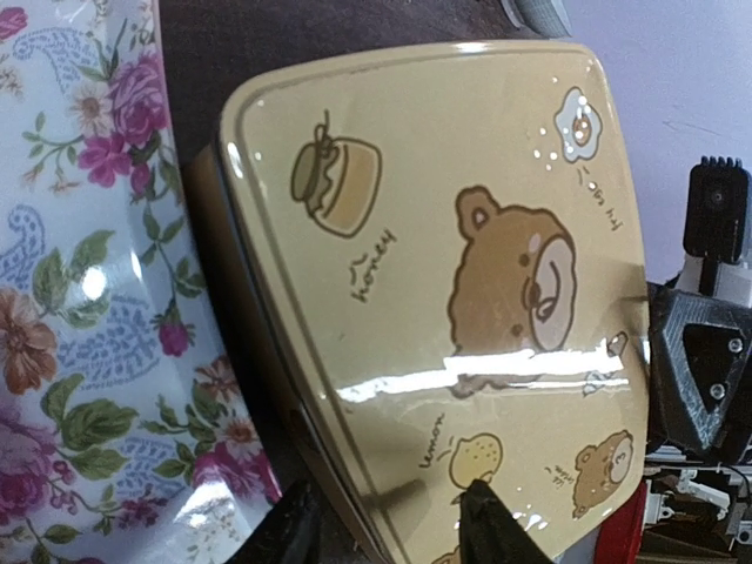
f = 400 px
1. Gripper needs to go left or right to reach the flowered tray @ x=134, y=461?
Left, judging by the image.
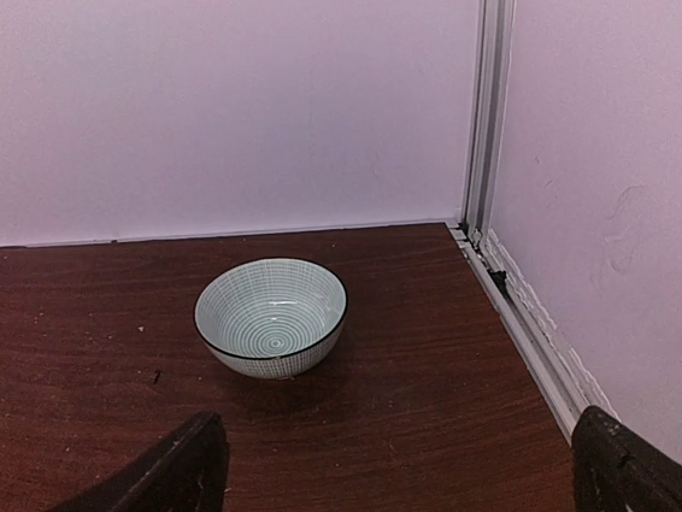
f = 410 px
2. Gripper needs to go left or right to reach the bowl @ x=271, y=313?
Left, judging by the image.
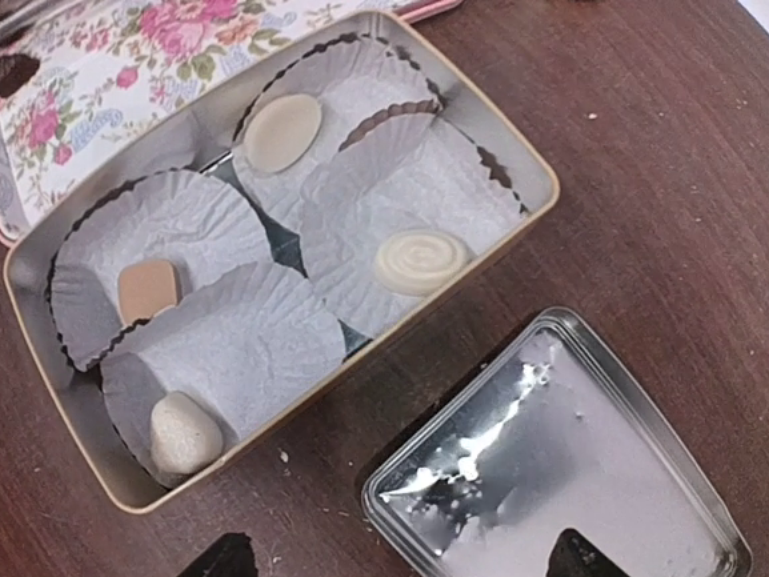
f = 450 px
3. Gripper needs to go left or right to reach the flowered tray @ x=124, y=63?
Left, judging by the image.
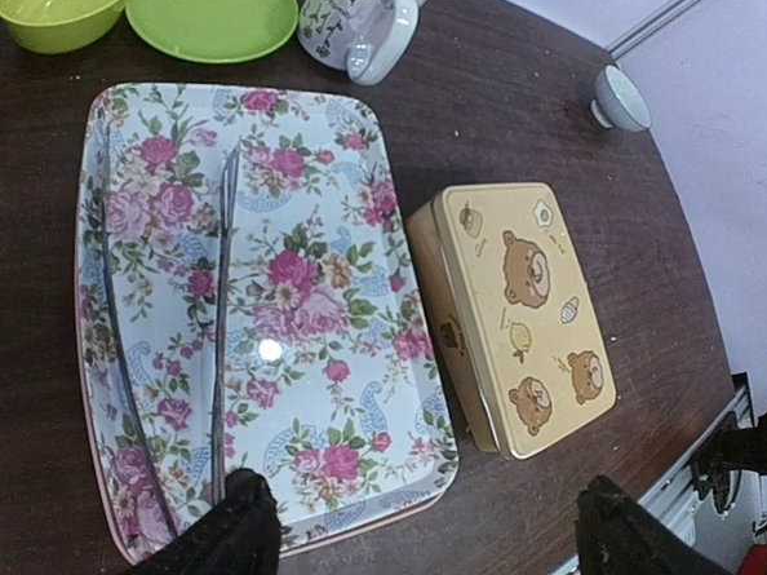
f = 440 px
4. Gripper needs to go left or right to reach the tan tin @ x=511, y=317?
Right, judging by the image.
